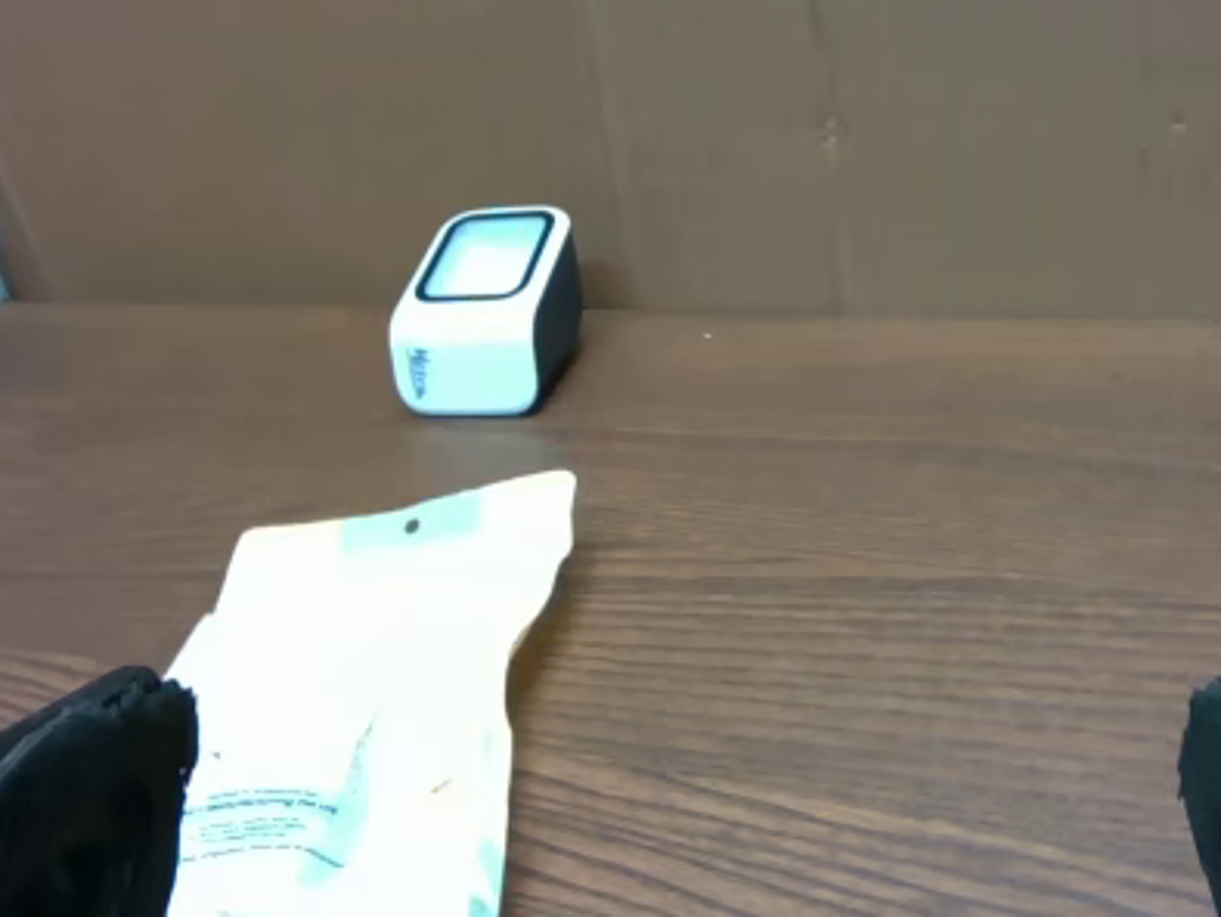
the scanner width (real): 110 millimetres
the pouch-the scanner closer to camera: the pouch
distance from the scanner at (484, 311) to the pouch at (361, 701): 266 millimetres
